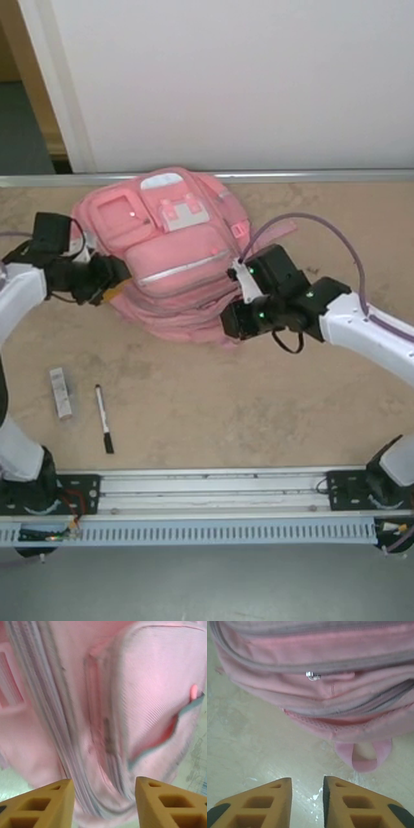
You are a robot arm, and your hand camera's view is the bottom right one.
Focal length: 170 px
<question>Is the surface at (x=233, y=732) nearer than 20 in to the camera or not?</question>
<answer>Yes</answer>
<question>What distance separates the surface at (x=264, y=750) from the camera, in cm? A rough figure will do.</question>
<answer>Approximately 25 cm</answer>
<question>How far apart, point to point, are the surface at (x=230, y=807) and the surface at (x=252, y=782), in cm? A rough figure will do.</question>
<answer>Approximately 20 cm</answer>
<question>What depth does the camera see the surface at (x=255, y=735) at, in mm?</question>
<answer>Approximately 254 mm</answer>
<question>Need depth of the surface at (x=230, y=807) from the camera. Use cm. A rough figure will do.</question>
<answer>Approximately 6 cm</answer>
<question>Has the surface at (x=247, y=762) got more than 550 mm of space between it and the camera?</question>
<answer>No</answer>
